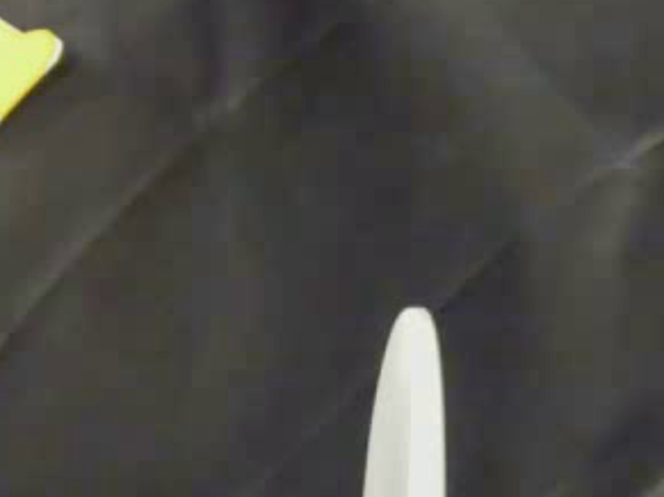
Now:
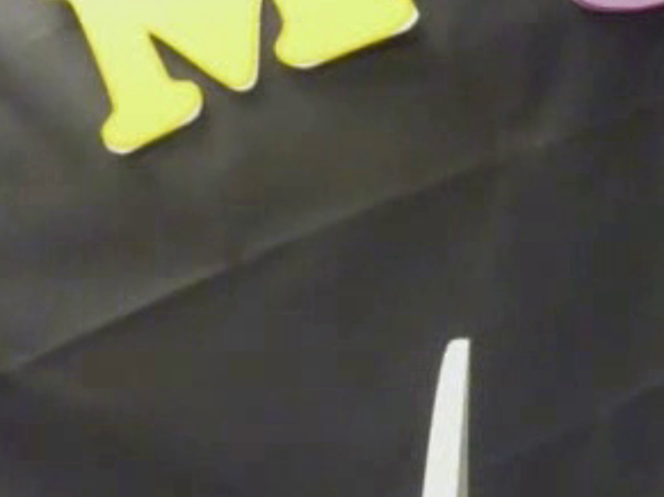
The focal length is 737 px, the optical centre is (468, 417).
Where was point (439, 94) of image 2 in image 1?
[121, 102]
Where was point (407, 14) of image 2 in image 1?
[52, 47]
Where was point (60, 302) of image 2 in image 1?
out of view
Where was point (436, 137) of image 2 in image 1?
[130, 140]
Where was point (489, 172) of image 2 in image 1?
[194, 150]
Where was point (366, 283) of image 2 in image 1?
[133, 295]
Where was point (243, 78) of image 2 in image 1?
out of view
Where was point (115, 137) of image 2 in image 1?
out of view
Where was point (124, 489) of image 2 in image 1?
out of view
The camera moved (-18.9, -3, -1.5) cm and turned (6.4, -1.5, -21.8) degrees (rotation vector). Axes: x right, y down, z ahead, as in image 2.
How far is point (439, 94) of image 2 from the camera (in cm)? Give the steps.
In image 1: (121, 102)
Lens distortion: too large to triangulate
Depth by eye ≈ 78.5 cm
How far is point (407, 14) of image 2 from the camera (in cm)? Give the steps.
In image 1: (52, 47)
Lens distortion: too large to triangulate
Depth by eye ≈ 71.9 cm
